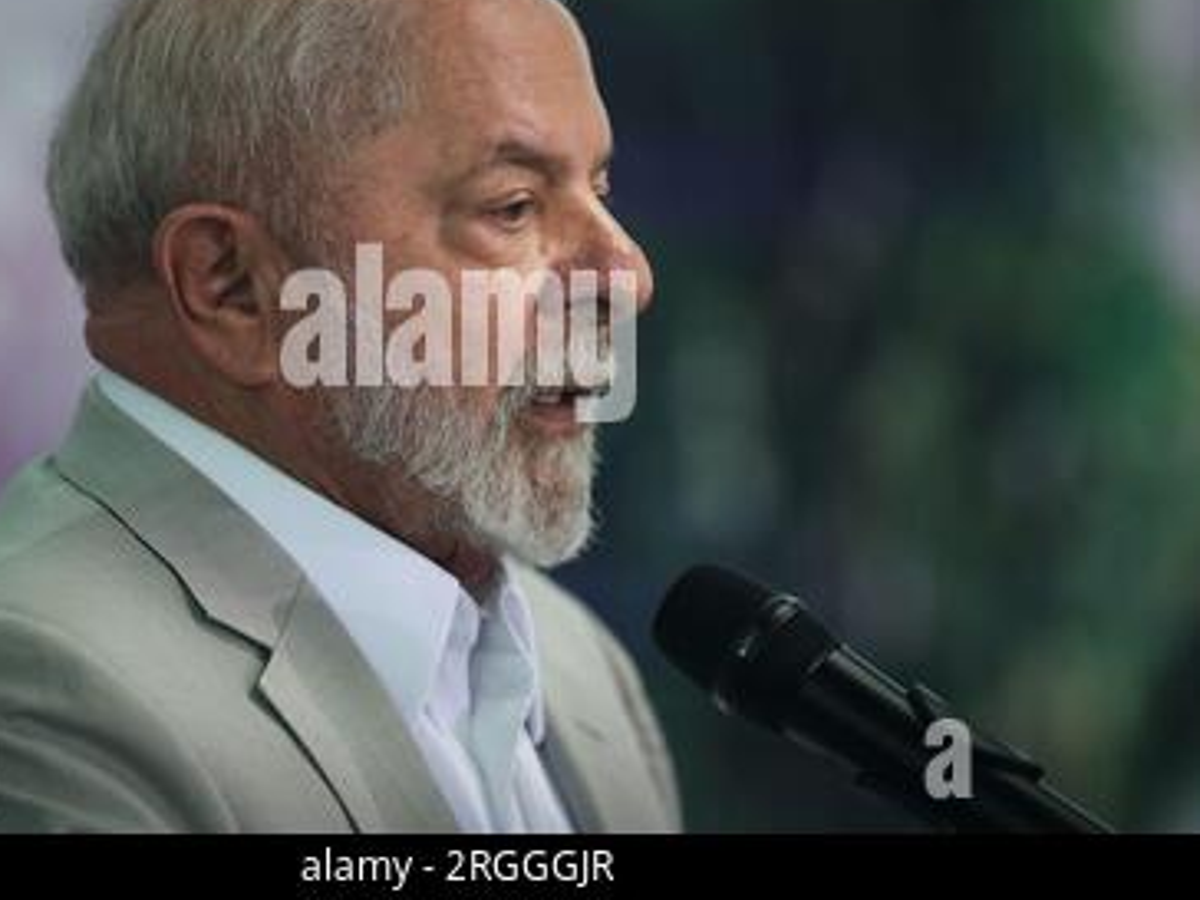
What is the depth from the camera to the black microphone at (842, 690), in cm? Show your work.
Edge pixels: (686, 570), (1073, 832)
Real size across the line of sight ~ 15.7 cm
Size in the image = sqrt((1073 - 686)**2 + (832 - 570)**2) = 467 px
Focal length ~ 5780 px
Depth = focal length * real size / size in the image = 5780 * 15.7 / 467 = 194.3 cm
